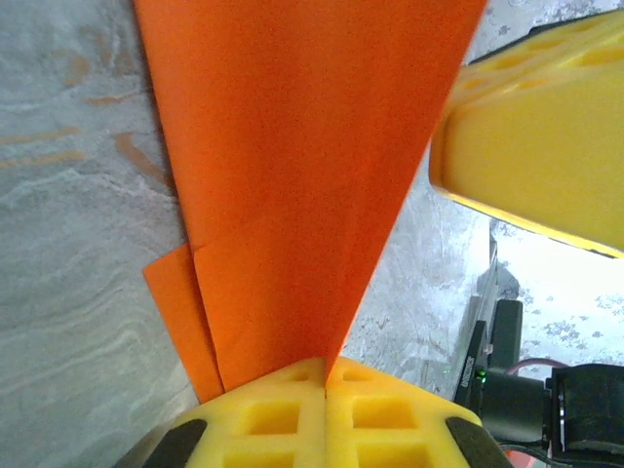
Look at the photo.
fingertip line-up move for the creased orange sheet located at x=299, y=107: Left 0.5 cm and up 6.1 cm.
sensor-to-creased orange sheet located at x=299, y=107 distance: 8.3 cm.
